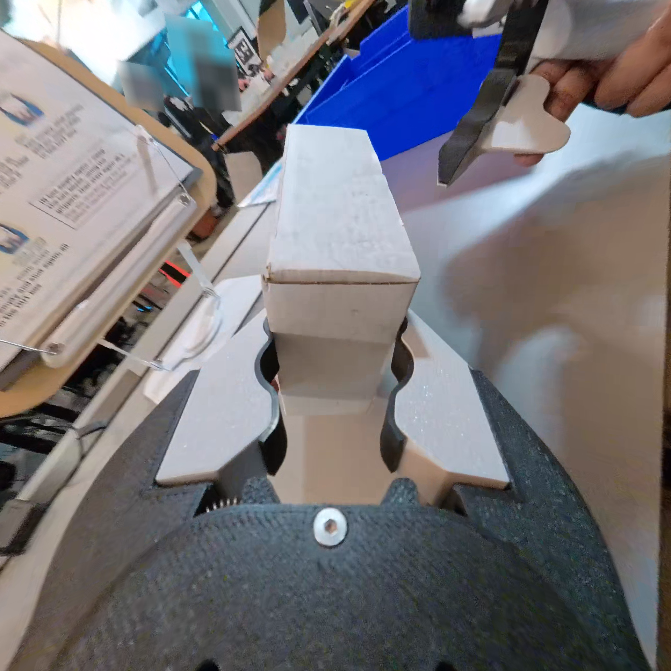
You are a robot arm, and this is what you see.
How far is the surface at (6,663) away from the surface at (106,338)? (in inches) Approximately 81.0 in
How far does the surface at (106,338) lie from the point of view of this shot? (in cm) Approximately 189.4 cm
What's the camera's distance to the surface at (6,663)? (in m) Approximately 0.269 m
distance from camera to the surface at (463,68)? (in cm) Approximately 29.0 cm
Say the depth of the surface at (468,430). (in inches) Approximately 2.8 in
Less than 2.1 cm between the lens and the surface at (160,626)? No
